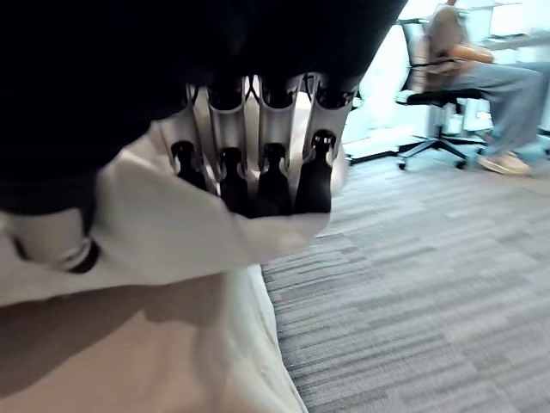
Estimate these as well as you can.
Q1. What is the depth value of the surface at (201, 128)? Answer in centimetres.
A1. 10.9 centimetres

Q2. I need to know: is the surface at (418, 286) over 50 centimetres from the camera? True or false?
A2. true

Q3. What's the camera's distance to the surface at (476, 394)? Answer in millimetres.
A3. 692 millimetres

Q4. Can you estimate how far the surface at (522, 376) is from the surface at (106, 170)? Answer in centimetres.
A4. 105.2 centimetres

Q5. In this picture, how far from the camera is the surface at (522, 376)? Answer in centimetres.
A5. 71.1 centimetres

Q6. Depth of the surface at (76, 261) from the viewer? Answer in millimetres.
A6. 83 millimetres

